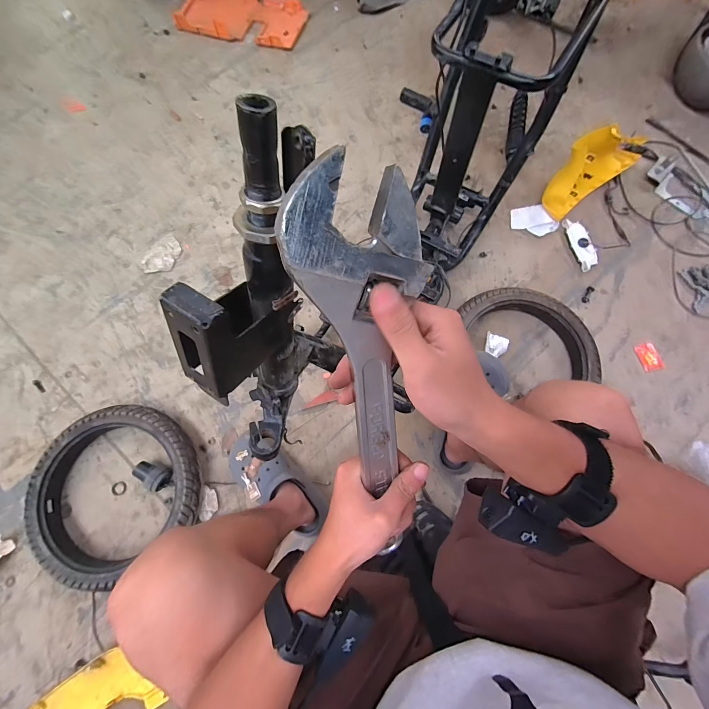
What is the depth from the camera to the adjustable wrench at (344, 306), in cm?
22.9
